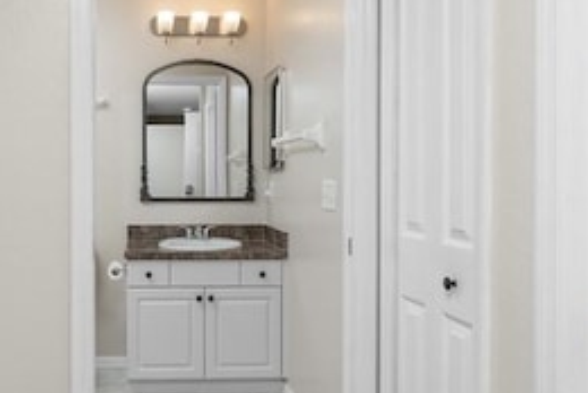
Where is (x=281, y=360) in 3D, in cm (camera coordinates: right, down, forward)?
(-8, 90, 428)

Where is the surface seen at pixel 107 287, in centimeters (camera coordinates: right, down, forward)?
(-117, 57, 477)

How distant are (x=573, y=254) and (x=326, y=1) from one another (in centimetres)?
206

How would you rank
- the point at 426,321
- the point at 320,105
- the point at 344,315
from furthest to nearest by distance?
the point at 320,105 → the point at 344,315 → the point at 426,321

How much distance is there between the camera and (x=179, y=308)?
165 inches

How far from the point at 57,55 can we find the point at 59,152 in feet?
1.02

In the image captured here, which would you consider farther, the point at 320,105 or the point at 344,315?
the point at 320,105

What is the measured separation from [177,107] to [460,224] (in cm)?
313

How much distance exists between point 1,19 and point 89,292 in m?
0.92

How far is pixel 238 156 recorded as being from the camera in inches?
192

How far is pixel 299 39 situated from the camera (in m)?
3.92

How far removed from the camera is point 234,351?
4.24 m

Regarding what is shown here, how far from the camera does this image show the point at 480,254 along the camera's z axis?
1.84 meters

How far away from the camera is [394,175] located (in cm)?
247

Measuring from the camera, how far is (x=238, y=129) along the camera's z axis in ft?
16.0

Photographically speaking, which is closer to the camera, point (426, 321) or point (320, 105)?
point (426, 321)

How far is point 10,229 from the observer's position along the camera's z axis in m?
2.40

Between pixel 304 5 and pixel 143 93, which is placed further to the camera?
pixel 143 93

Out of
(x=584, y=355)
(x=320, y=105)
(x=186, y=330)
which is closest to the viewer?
(x=584, y=355)

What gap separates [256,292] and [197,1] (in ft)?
6.26

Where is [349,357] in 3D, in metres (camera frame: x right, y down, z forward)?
(0.18, 0.54, 2.63)

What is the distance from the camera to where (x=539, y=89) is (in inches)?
61.7

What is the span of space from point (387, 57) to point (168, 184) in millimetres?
2611
